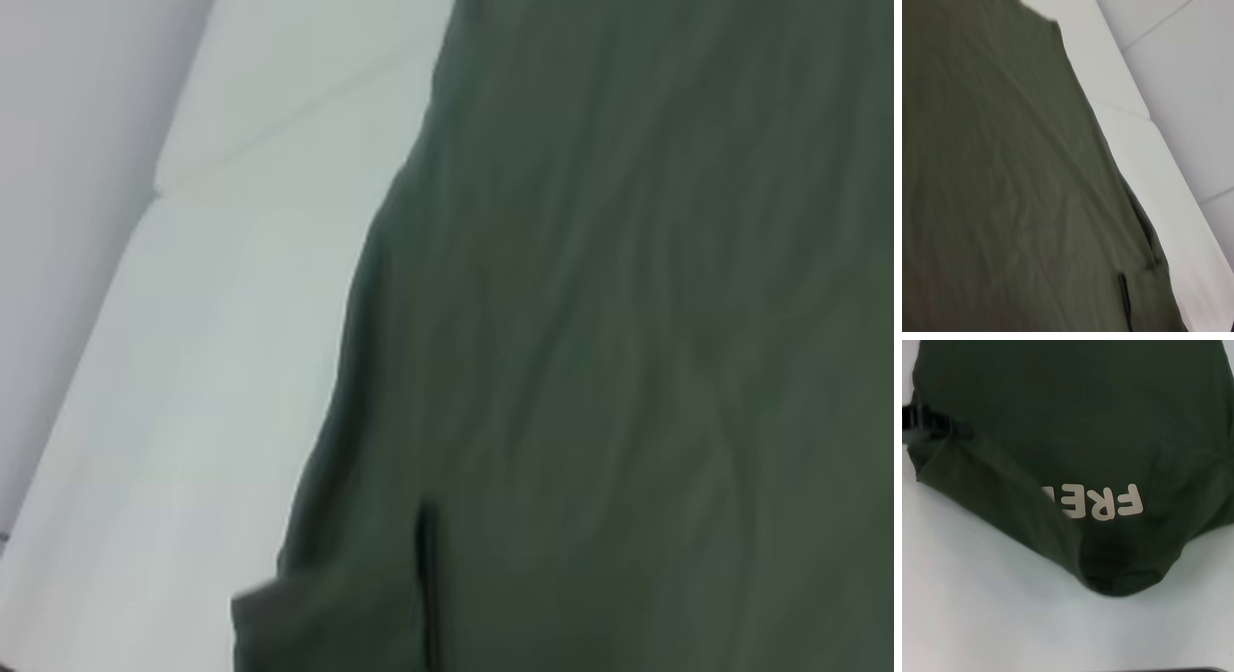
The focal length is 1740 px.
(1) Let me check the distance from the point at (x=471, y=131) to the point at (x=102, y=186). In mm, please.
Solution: 444
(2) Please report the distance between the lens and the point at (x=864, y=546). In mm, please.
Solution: 369
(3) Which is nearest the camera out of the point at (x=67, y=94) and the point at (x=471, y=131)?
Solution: point at (x=471, y=131)
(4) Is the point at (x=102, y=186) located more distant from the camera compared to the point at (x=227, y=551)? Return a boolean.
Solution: true
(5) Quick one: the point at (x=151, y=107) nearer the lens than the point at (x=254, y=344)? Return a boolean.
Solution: false
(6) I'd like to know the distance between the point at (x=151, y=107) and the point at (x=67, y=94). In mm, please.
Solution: 49
